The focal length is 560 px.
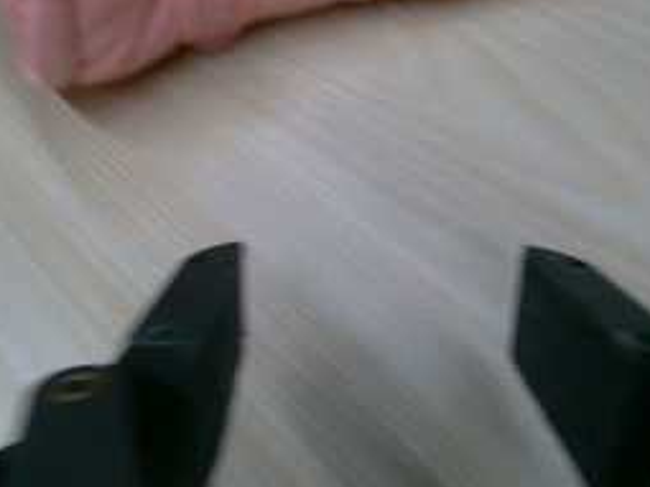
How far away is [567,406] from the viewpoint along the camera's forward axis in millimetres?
78

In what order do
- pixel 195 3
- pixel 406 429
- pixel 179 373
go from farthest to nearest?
pixel 195 3, pixel 406 429, pixel 179 373

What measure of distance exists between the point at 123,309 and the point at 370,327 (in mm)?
59

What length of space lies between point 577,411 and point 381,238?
70 mm

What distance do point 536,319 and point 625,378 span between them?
2.1 cm

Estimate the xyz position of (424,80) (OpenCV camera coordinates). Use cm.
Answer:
(2.9, -4.8, 16.1)

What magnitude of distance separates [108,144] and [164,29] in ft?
0.118

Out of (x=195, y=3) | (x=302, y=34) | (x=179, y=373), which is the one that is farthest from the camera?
(x=302, y=34)

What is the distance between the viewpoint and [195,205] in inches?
5.75

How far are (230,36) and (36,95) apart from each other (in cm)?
6.2

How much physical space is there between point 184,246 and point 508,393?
84 mm

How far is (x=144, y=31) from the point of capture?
14.7 centimetres

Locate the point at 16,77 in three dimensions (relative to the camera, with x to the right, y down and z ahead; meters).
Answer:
(-0.097, -0.052, 0.173)

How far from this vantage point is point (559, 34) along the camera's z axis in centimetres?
16.6

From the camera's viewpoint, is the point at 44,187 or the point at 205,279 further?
the point at 44,187

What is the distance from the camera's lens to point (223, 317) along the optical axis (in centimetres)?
8.2

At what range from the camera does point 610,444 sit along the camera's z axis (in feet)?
0.224

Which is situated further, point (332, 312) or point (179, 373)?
point (332, 312)

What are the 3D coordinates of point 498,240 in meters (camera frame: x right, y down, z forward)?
(0.042, -0.001, 0.136)

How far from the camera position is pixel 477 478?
11.1 centimetres

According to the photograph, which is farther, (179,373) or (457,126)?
(457,126)

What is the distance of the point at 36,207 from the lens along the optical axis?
0.149m

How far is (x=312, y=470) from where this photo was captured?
11.4cm
